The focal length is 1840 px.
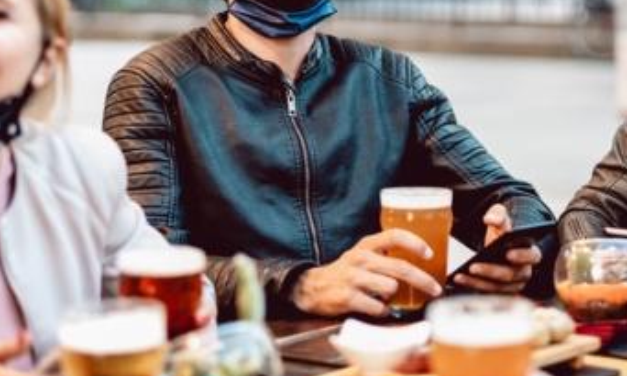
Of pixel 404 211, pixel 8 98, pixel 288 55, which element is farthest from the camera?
pixel 288 55

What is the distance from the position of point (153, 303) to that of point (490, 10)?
781 inches

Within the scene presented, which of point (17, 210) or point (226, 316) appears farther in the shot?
point (226, 316)

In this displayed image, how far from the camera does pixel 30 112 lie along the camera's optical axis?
9.50 ft

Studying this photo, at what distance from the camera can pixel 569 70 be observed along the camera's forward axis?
17834 mm

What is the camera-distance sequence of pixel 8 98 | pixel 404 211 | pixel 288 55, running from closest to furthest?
pixel 8 98 → pixel 404 211 → pixel 288 55

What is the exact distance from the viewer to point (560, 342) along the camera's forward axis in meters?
3.02

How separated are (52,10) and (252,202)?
4.51ft

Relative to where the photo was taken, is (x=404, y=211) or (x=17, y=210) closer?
(x=17, y=210)

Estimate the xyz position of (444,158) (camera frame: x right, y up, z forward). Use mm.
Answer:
(311, 70, 4354)

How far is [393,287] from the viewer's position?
3470 millimetres

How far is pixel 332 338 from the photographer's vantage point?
121 inches

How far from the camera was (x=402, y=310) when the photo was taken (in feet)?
11.5

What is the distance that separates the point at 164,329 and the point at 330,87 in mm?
1910

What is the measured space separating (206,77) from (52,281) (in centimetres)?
137

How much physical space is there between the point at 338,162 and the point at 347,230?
0.16 m

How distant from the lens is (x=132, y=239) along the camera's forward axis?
123 inches

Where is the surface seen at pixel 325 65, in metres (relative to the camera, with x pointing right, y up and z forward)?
(0.03, 0.29, 4.30)

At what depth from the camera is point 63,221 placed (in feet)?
9.60

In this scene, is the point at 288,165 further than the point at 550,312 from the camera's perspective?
Yes

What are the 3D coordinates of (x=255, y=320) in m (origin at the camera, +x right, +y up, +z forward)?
(-0.08, -0.19, 2.61)

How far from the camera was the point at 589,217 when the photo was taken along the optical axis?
4.06 m

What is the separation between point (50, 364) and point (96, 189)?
0.52 meters
